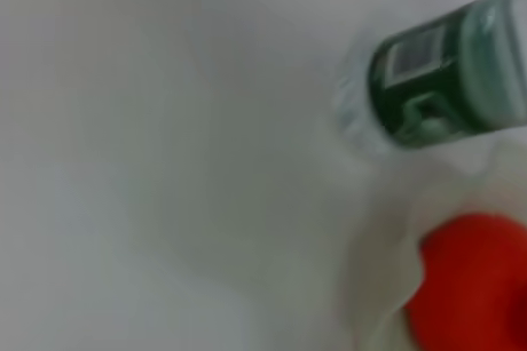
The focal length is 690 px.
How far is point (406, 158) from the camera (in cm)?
39.7
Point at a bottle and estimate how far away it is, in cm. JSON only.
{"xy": [459, 74], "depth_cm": 29.5}
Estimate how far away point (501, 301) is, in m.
0.349
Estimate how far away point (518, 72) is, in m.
0.280
